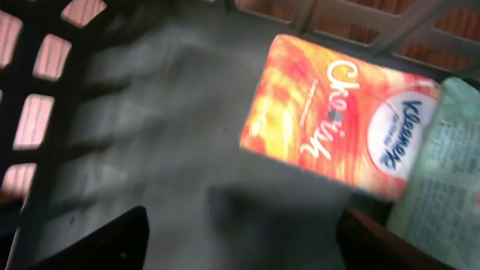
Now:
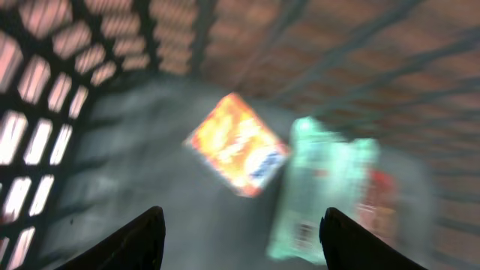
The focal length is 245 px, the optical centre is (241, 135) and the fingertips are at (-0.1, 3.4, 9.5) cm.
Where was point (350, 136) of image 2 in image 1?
out of view
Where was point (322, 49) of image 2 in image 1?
out of view
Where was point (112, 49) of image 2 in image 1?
out of view
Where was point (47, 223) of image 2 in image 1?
[40, 221]
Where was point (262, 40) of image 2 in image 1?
out of view
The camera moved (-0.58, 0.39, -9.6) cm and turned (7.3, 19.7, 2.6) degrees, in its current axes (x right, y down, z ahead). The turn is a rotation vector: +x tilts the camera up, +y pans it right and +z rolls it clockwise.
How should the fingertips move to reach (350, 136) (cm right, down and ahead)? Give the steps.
In image 1: out of view, so can't triangulate
Depth by eye ≈ 25.3 cm
Right of the camera = (x − centre x) × depth / focal length = (350 − 241) × 25.3 / 245 = 11.3 cm
Down from the camera = (y − centre y) × depth / focal length = (136 − 135) × 25.3 / 245 = 0.1 cm
Offset = (right, down, depth) − fingertips = (11.3, 0.1, 25.3) − (-0.1, 3.4, 9.5) = (11.4, -3.3, 15.8) cm
Would the fingertips close on that exact spot? no
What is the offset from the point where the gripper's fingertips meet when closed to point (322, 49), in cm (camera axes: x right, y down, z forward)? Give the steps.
In image 1: out of view, so can't triangulate
Depth by eye ≈ 13.4 cm
Right of the camera = (x − centre x) × depth / focal length = (322 − 241) × 13.4 / 245 = 4.4 cm
Down from the camera = (y − centre y) × depth / focal length = (49 − 135) × 13.4 / 245 = -4.7 cm
Offset = (right, down, depth) − fingertips = (4.4, -4.7, 13.4) − (-0.1, 3.4, 9.5) = (4.5, -8.1, 3.9) cm
Would the fingertips close on that exact spot? no
